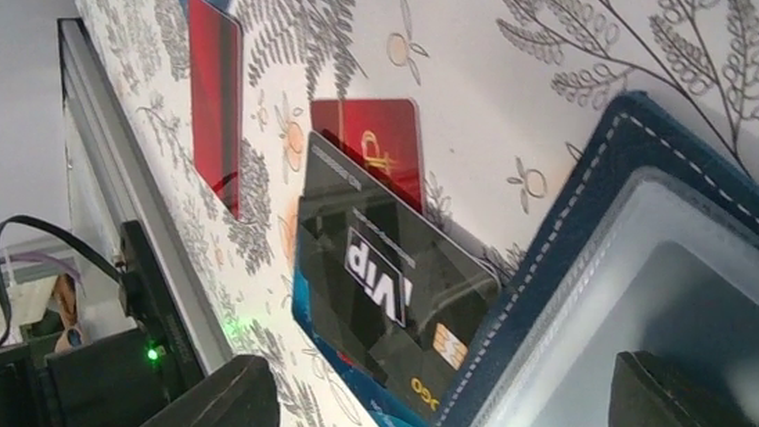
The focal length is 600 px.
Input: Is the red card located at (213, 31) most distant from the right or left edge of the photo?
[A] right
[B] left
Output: A
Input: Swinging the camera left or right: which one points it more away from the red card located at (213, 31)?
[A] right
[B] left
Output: A
